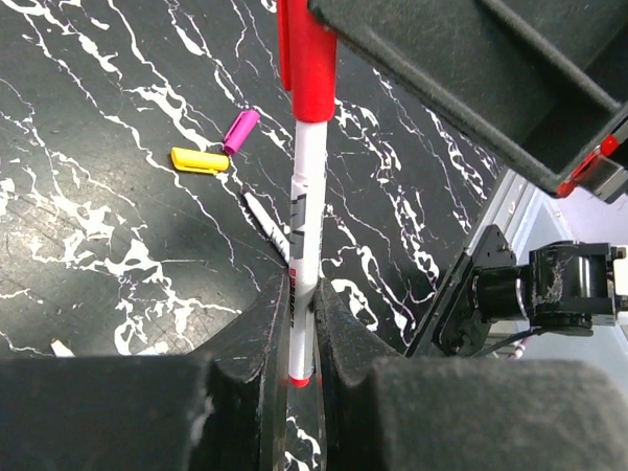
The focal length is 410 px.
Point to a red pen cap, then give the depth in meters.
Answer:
(306,55), 0.095 meters

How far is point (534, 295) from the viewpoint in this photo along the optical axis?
406mm

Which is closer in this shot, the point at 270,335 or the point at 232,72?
the point at 270,335

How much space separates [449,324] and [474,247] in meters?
0.116

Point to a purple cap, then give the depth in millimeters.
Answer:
[242,132], 322 millimeters

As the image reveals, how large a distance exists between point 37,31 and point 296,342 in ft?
0.847

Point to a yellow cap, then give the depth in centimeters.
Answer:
[201, 160], 29.6 centimeters

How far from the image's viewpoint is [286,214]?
1.137 feet

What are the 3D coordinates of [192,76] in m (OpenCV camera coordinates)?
(-0.094, -0.122, 0.314)

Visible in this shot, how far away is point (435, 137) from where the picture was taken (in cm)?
49.7

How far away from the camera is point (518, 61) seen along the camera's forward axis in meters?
0.102

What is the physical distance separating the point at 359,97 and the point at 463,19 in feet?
1.140

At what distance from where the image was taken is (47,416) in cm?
3.1

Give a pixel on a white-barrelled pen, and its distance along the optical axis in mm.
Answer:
(306,192), 119 mm

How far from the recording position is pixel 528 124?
0.113 meters

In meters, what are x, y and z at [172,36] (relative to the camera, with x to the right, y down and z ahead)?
(-0.108, -0.152, 0.309)

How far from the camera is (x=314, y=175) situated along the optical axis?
117 mm

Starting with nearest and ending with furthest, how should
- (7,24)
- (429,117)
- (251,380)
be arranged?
(251,380), (7,24), (429,117)

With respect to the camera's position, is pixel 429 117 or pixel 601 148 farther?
pixel 429 117

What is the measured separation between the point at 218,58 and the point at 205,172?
3.99 inches

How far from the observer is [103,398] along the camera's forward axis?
1.26 inches
